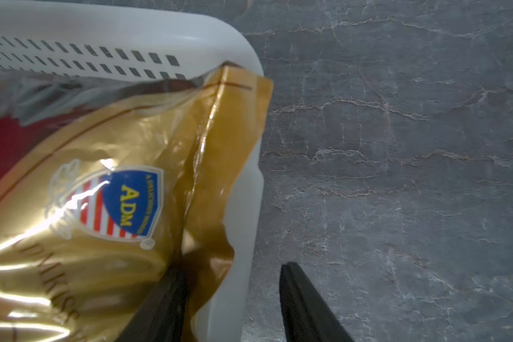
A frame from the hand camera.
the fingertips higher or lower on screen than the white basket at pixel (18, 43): lower
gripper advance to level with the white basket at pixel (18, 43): 93 millimeters
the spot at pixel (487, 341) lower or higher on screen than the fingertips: lower
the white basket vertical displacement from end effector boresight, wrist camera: up: 82 millimeters
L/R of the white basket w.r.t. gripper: left
